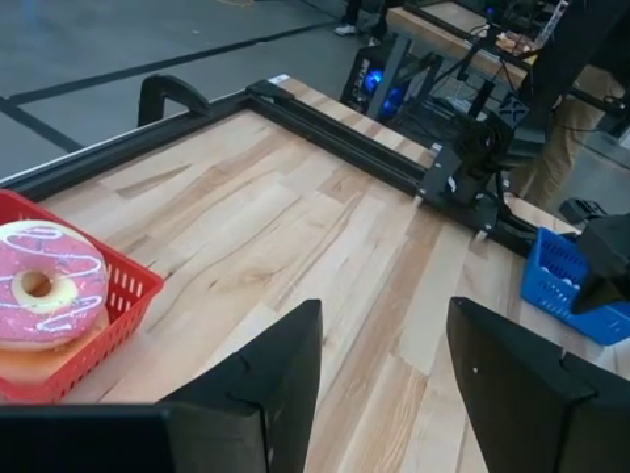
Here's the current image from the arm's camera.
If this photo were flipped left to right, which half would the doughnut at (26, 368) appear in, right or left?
Right
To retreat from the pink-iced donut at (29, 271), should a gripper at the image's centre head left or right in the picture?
Right
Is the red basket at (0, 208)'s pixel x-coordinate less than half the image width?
Yes
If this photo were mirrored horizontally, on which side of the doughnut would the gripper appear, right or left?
Left
